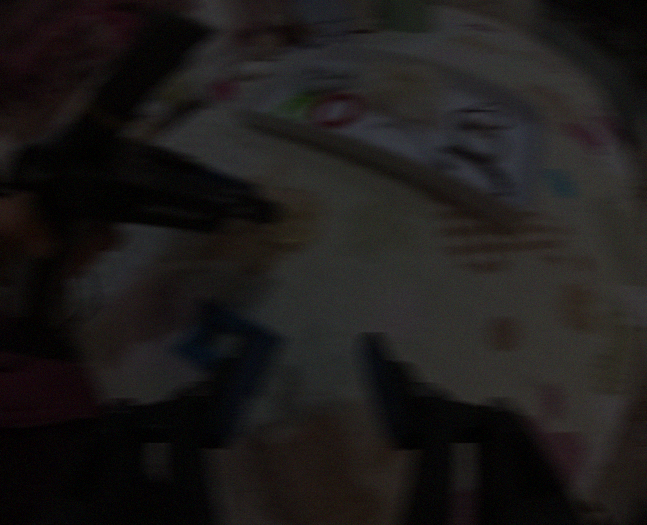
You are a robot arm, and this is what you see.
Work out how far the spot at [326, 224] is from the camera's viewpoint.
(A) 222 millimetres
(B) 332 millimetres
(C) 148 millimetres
A

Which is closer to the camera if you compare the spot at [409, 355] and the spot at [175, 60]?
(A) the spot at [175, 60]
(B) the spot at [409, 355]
A

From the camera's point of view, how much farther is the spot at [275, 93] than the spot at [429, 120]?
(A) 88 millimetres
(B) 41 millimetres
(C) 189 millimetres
A

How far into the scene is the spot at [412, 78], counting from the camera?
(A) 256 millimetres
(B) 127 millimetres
A

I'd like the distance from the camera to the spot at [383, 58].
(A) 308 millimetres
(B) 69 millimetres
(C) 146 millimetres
A

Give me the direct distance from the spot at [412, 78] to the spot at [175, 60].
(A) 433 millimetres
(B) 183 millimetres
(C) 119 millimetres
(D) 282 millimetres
D

